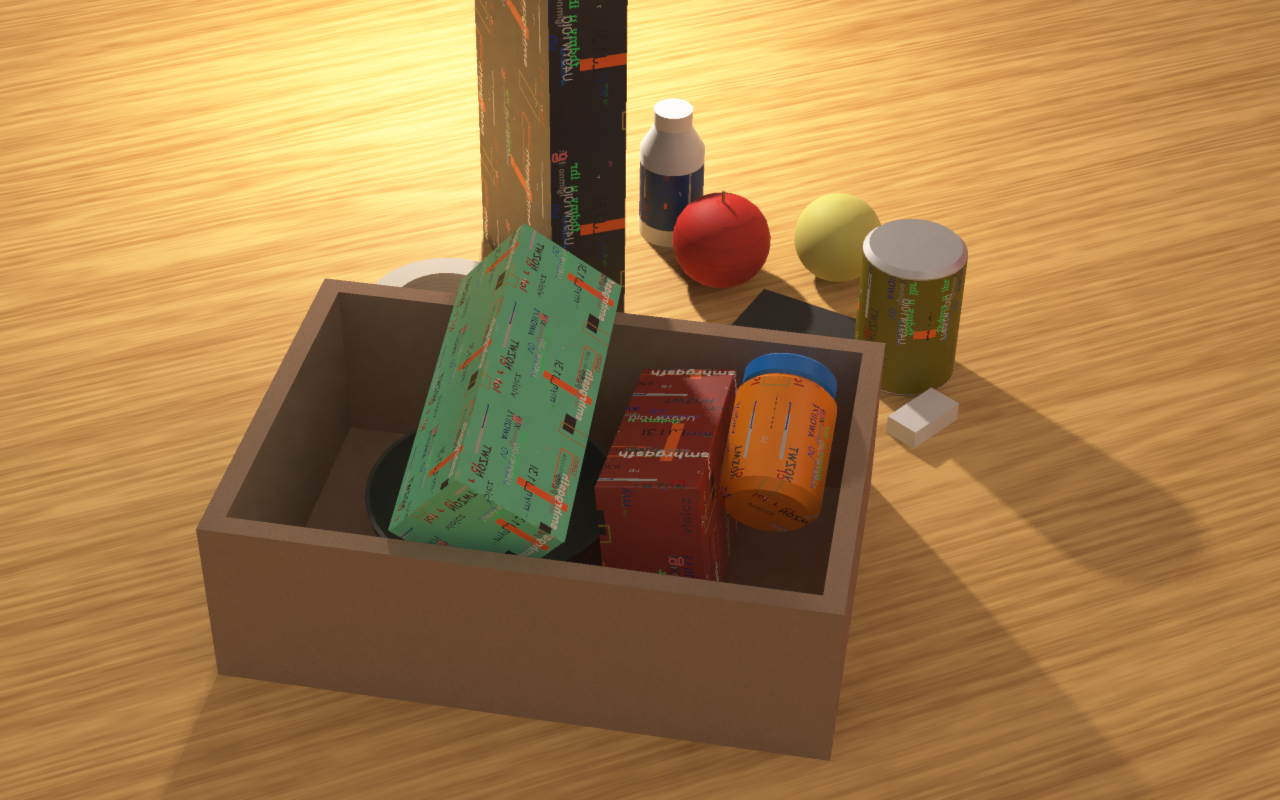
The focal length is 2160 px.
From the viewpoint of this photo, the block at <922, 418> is 1.52 m away.
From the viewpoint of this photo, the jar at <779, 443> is 1.32 m away.
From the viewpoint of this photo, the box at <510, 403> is 1.27 m away.
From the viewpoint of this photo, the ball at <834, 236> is 1.63 m away.
